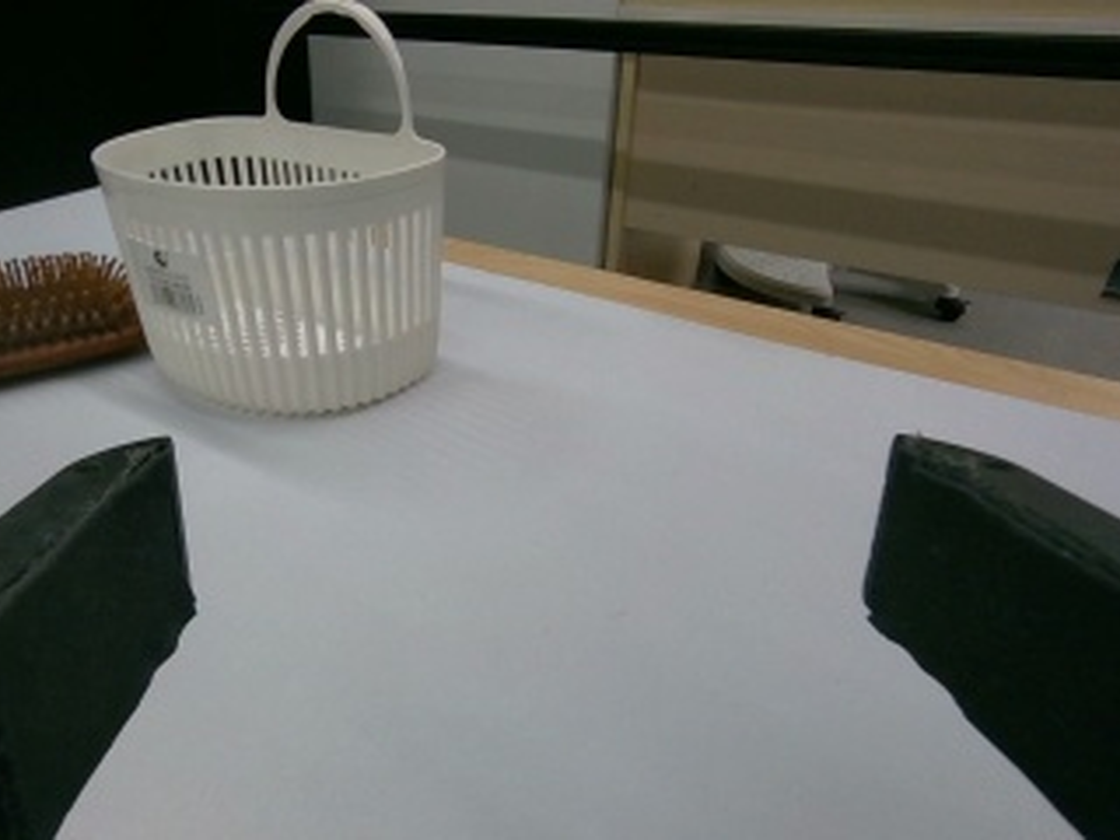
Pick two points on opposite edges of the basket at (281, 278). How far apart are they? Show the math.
Actual size ≈ 13.8 cm
Edge pixels: (128, 273), (444, 168)
Size in pixels = √((444 - 128)² + (273 - 168)²) = 333 px
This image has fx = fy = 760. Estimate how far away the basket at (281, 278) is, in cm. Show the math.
Depth = focal length × actual size / size in pixels = 760 × 13.8 / 333 = 31.5 cm
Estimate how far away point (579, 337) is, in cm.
39.7
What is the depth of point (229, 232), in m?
0.280
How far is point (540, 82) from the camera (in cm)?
145.0
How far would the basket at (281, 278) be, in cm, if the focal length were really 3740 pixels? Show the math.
Depth = focal length × actual size / size in pixels = 3740 × 13.8 / 333 = 155.0 cm
